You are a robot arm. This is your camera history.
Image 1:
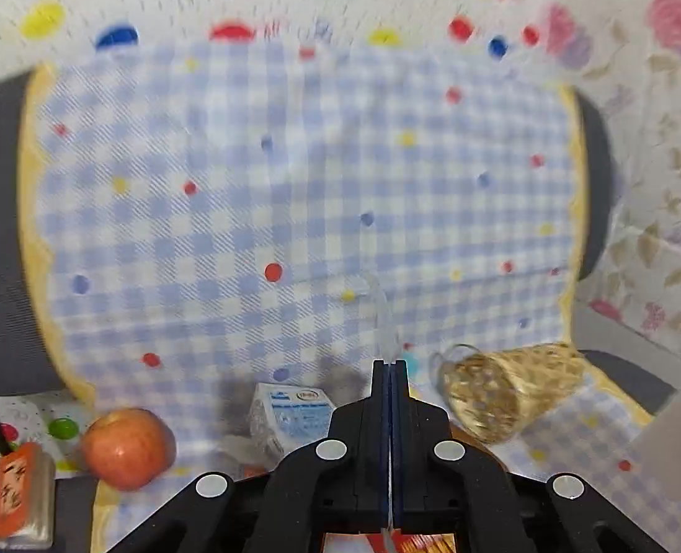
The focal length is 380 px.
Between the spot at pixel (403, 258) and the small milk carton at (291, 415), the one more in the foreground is the small milk carton at (291, 415).
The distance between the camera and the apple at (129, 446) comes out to 260 millimeters.
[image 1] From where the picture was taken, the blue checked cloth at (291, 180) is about 283 millimeters away.
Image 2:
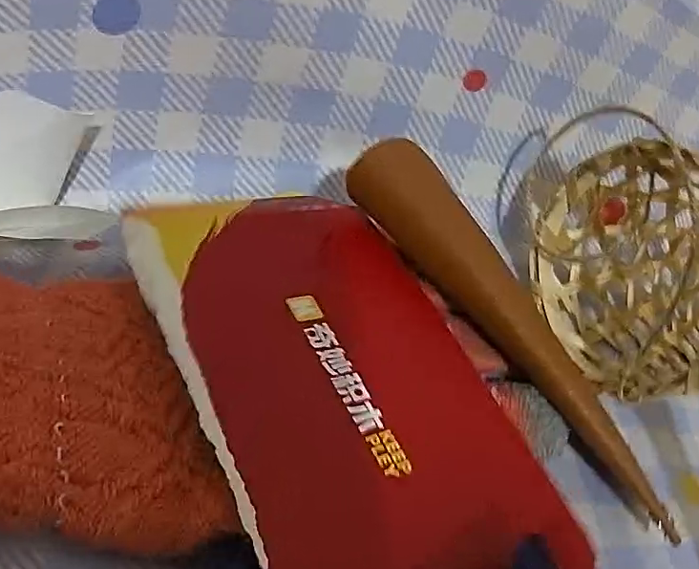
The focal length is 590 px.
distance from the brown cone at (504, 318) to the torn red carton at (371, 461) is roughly 64 millimeters
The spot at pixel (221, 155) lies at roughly 207 millimeters from the camera.
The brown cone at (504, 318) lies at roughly 160 millimeters from the camera.
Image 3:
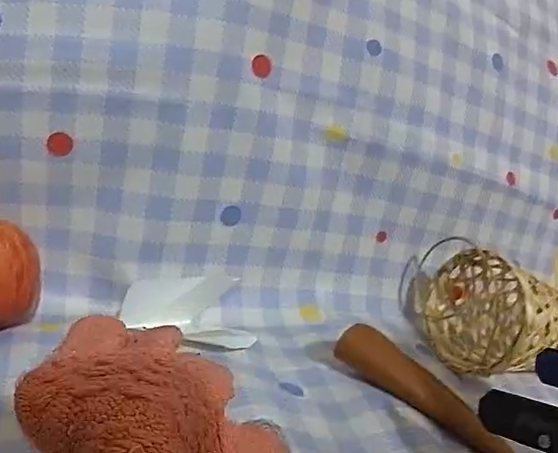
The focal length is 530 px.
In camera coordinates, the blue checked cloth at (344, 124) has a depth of 363 millimeters.
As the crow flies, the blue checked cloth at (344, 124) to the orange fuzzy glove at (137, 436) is 295 millimeters.
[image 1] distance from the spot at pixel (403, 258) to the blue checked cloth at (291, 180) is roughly 125 millimeters
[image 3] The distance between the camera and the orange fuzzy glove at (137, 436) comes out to 100 millimeters.
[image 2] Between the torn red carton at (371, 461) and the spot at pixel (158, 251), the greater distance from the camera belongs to the spot at pixel (158, 251).
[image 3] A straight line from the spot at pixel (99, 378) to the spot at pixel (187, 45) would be 230 millimeters long.
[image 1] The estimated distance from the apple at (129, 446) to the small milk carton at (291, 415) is 144 millimeters.
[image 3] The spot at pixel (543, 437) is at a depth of 181 millimeters.
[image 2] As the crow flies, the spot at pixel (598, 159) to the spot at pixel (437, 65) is 67 millimeters.
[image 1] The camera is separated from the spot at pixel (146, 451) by 268 millimeters.
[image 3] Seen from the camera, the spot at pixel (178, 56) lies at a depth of 296 millimeters.
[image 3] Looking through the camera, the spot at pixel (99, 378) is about 116 millimeters away.
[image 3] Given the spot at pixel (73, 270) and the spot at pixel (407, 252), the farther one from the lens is the spot at pixel (407, 252).
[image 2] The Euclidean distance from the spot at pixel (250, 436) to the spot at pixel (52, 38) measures 138 millimeters.
